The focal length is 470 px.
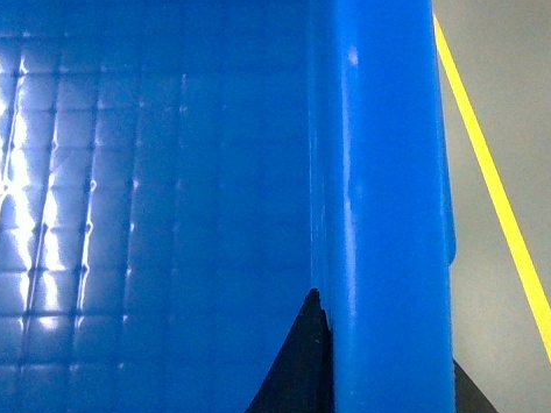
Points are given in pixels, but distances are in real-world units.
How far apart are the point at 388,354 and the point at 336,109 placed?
36 mm

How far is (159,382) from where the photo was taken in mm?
217

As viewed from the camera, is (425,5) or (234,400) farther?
(234,400)

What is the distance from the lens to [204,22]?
0.828 ft

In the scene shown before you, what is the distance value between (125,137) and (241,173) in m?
0.063

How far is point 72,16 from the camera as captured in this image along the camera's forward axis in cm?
25.9

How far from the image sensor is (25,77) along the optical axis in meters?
0.256

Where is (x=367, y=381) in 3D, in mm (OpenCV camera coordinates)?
(13, 24, 63)

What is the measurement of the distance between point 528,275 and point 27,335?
1308 millimetres

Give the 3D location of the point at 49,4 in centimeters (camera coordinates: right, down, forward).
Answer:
(-12.2, -11.0, 26.2)

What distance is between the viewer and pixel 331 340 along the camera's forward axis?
0.073 meters

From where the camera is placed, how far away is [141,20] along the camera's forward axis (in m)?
0.255

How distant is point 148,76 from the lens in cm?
24.8

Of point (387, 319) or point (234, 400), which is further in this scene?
point (234, 400)

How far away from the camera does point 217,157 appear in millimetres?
237

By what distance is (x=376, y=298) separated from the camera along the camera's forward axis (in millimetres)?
65

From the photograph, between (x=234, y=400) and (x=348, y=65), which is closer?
(x=348, y=65)

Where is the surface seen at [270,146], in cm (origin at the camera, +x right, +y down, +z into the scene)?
(-0.2, -3.1, 23.7)

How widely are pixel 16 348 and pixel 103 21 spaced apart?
6.67 inches

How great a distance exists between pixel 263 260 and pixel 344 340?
0.161m

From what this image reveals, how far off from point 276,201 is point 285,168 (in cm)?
1.8
